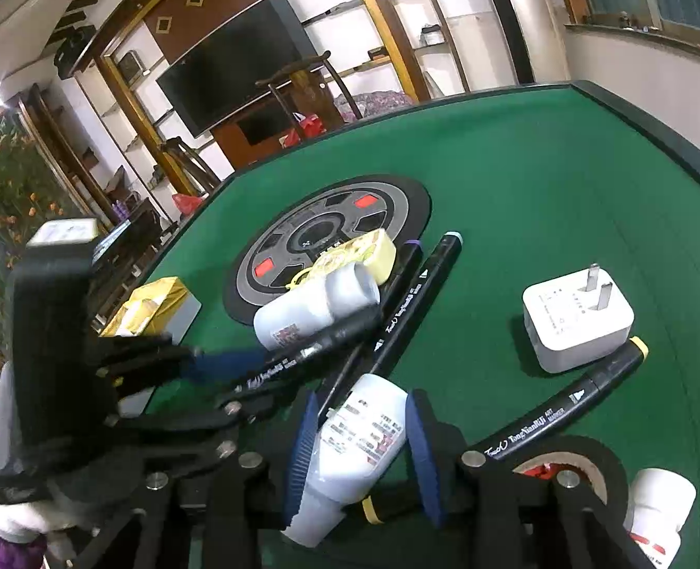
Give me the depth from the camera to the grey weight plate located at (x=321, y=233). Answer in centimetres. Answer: 32.3 centimetres
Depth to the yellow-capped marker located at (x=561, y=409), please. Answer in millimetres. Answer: 101 millimetres
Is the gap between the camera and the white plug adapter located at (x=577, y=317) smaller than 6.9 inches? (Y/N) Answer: Y
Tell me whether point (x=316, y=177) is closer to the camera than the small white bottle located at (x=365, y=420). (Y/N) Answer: N
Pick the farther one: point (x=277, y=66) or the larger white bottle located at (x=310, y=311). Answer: Point (x=277, y=66)
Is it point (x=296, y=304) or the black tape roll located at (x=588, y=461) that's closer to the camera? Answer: The black tape roll located at (x=588, y=461)
